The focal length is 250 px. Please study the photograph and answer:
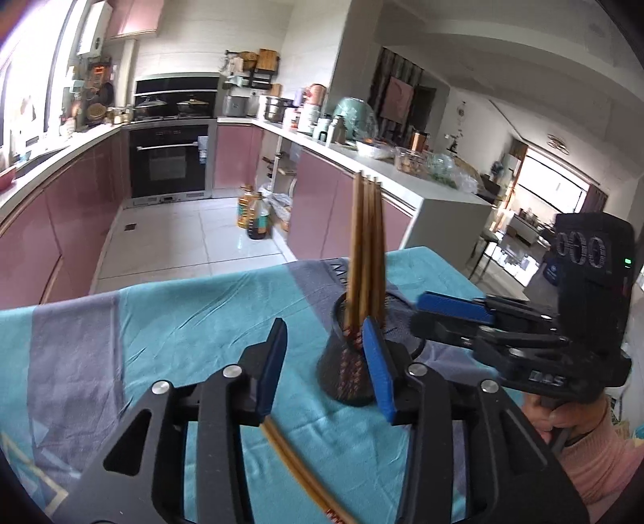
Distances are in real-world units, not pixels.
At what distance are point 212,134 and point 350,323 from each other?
7.066 ft

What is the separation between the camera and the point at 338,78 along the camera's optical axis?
4.551 feet

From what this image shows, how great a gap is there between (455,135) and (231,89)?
3787 millimetres

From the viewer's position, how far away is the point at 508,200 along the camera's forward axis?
167.52 inches

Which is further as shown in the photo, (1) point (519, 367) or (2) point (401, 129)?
(2) point (401, 129)

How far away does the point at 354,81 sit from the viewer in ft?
4.737

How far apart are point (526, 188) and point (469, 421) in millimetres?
6191

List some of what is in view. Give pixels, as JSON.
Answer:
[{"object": "black mesh holder", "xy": [345, 375]}]

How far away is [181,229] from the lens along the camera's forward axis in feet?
5.394

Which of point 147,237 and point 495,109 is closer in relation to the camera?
point 147,237

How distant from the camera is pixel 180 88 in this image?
1.598 m

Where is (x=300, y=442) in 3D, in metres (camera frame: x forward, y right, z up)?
(0.180, -0.021, -0.165)

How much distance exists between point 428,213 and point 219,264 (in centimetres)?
123.6

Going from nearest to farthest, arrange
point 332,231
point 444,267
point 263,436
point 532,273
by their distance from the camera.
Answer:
point 263,436
point 444,267
point 332,231
point 532,273

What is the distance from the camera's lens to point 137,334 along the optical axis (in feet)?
0.709

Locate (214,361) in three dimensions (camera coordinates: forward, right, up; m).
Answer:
(0.228, -0.115, -0.106)

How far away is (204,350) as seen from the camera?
0.771 ft

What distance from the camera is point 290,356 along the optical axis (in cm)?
25.9
